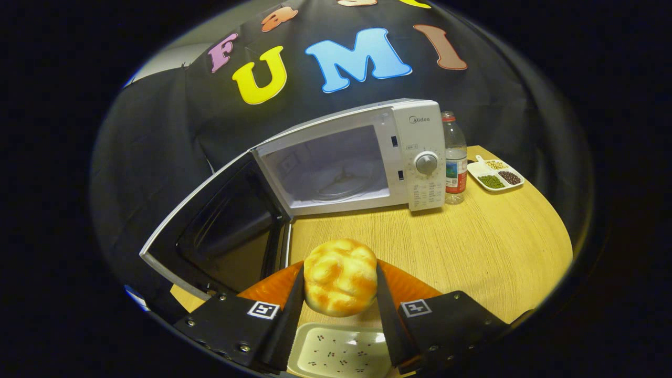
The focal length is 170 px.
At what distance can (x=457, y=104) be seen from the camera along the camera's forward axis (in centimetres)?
42.3

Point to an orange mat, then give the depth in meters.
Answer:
(409, 286), 0.088 meters

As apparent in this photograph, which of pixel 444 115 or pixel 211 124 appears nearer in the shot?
pixel 444 115

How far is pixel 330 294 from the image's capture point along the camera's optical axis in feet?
0.333

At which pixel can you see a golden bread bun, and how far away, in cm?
[340, 277], 11.0 cm

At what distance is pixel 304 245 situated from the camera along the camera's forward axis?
1.185ft

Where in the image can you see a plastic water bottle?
[455,157]

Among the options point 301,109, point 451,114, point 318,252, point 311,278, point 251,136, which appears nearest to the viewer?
point 311,278

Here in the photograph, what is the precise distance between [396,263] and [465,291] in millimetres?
133

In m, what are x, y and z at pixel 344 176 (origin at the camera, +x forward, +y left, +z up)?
(0.487, -0.010, 0.062)

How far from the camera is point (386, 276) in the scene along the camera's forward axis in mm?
106

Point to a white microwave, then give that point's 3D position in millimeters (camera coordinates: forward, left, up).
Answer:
(419, 157), at (256, -130, 72)

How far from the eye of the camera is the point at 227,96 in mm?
586

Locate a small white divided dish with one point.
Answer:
(496, 176)

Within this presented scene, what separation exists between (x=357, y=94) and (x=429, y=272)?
63.6 cm

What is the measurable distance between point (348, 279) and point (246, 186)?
0.290 meters

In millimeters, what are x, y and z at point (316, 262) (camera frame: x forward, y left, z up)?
(122, 19, -59)

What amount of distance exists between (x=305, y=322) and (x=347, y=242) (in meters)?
0.200

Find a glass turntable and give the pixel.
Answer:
(336, 183)

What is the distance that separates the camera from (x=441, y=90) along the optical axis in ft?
1.360

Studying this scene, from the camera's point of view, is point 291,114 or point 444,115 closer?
point 444,115

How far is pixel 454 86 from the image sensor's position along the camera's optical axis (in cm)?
38.2

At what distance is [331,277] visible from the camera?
0.109m
